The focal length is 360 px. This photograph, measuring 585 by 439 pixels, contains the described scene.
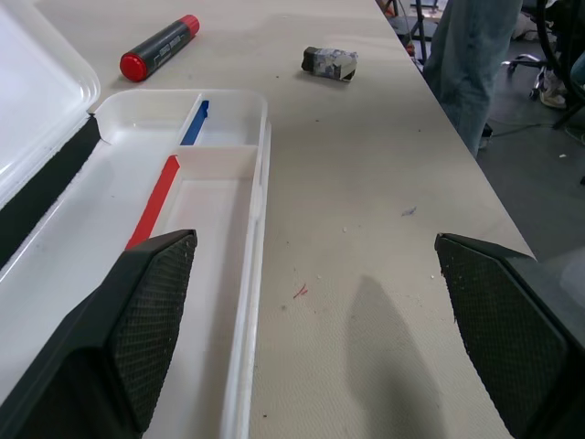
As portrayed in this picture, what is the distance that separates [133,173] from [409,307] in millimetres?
132

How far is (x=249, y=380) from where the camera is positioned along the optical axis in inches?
3.87

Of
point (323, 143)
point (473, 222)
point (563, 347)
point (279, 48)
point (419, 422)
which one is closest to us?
point (563, 347)

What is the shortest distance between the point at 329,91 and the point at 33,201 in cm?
19.0

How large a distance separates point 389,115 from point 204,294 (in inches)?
6.74

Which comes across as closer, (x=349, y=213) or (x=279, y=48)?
(x=349, y=213)

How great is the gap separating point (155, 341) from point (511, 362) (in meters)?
0.071

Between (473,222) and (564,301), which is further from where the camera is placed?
(473,222)

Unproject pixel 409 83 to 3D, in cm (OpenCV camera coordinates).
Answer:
(8.9, -10.3, 27.0)

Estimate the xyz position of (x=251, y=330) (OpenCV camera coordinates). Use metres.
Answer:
(-0.012, 0.033, 0.108)

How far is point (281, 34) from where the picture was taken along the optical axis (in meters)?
0.347

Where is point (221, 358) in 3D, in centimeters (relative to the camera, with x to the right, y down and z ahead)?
(-2.0, 4.0, 10.3)

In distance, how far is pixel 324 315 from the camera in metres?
0.118

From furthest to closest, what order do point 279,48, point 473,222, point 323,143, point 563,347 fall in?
point 279,48
point 323,143
point 473,222
point 563,347

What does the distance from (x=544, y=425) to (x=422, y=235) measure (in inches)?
3.59

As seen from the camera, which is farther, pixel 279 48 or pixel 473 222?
pixel 279 48

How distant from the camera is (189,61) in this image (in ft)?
0.925

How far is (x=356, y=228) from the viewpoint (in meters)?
0.149

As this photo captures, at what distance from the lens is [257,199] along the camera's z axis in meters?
0.141

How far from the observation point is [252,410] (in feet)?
0.314

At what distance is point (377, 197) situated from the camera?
16.5 centimetres

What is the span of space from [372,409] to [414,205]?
9.4 cm

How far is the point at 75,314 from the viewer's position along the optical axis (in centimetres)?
6.2
